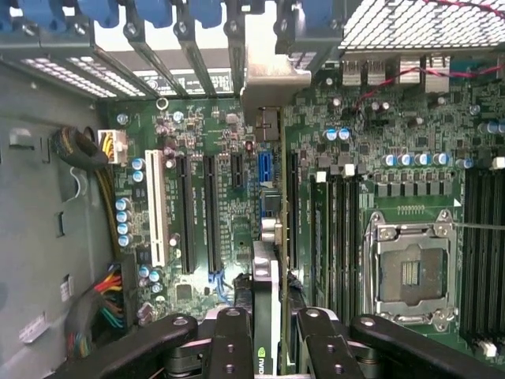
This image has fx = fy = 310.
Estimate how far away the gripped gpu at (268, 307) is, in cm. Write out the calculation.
Real size ≈ 1.1 cm
Edges: (254, 308), (280, 307)
Apparent size = √((280 − 254)² + (308 − 307)²) = 26 px
Depth = focal length × real size / apparent size = 310 × 1.1 / 26 = 13.1 cm
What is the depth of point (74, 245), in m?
0.194
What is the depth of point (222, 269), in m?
0.244
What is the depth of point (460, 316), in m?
0.255
